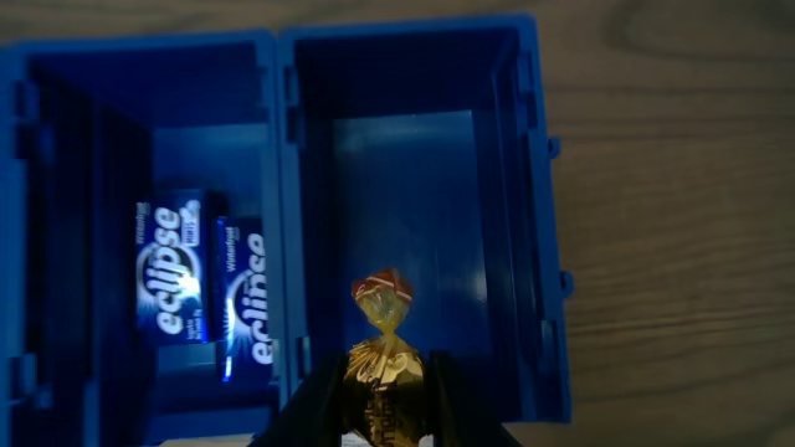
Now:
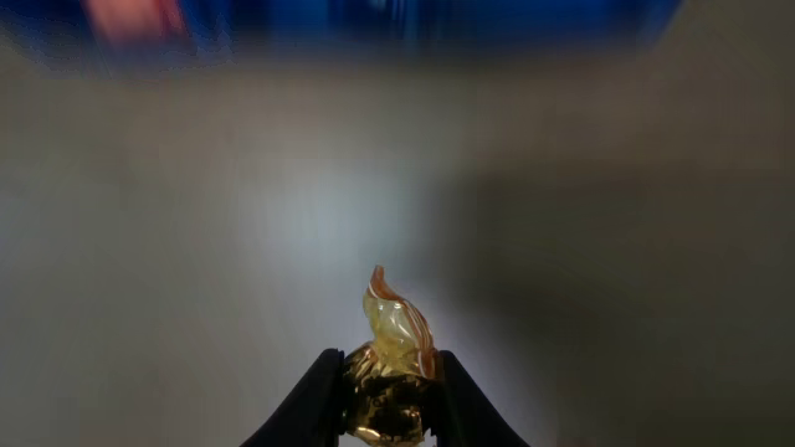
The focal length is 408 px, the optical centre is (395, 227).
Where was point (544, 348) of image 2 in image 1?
out of view
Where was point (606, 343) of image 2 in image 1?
out of view
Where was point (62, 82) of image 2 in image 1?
out of view
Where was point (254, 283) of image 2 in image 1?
out of view
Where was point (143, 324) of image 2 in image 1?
out of view
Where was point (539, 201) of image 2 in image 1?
out of view
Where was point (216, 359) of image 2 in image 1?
out of view
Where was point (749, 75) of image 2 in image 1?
[624, 397]
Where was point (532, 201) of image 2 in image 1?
out of view
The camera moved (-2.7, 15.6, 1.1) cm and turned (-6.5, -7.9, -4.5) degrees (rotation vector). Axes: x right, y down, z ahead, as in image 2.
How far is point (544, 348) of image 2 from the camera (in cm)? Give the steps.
Same point in image 1: out of view, so can't triangulate
Estimated depth ≈ 21.3 cm
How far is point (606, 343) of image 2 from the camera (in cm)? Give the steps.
Same point in image 1: out of view, so can't triangulate
Estimated depth ≈ 20.9 cm
